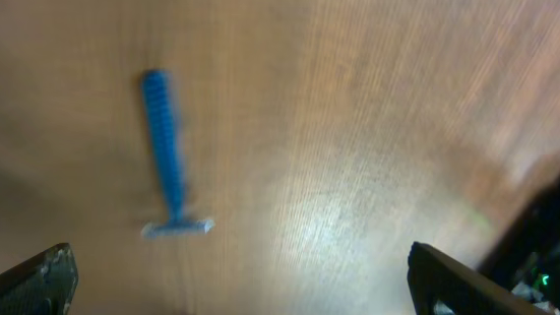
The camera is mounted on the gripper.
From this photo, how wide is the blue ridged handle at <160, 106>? About 14 millimeters
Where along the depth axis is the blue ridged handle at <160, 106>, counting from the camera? About 178 millimeters
